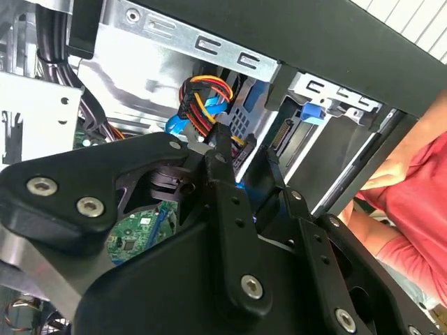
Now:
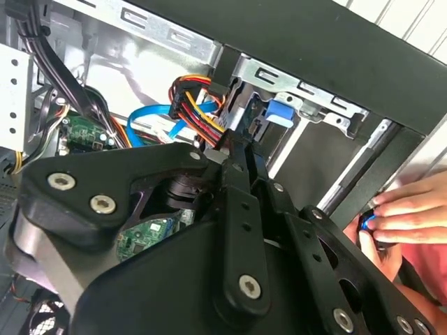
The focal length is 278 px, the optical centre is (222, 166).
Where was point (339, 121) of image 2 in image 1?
[355, 113]
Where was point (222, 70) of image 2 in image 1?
[280, 86]
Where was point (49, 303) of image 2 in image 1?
[52, 324]
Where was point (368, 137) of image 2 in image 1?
[379, 124]
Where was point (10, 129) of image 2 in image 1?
hidden
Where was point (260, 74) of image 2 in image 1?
[310, 85]
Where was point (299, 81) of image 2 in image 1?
[339, 87]
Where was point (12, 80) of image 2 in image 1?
[60, 121]
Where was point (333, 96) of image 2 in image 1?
[361, 96]
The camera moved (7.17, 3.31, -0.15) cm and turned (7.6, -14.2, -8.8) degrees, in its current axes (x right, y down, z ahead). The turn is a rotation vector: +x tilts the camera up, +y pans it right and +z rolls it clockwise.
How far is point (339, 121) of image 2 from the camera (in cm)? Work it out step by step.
Match in image 1: (355, 113)
Lens distortion: small
Corrected for the turn = (355, 113) rotated by (-7.6, 14.2, 8.8) degrees = (456, 175)
Shift in x = 456 − 339 = 117 px
Pixels from centre = 456 − 222 = 234 px
Depth = (focal length × move right − pixels from centre × move ahead) / shift = (278 × 7.17 − 234 × (-0.15)) / 117 = (1993.26 − (-35.1)) / 117 = 2028.36 / 117 = 17.3 cm
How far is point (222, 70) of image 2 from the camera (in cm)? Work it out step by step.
Match in image 1: (280, 86)
Lens distortion: small
Corrected for the turn = (280, 86) rotated by (-7.6, 14.2, 8.8) degrees = (364, 135)
Shift in x = 364 − 222 = 142 px
Pixels from centre = 364 − 222 = 142 px
Depth = (focal length × move right − pixels from centre × move ahead) / shift = (278 × 7.17 − 142 × (-0.15)) / 142 = (1993.26 − (-21.3)) / 142 = 2014.56 / 142 = 14.2 cm
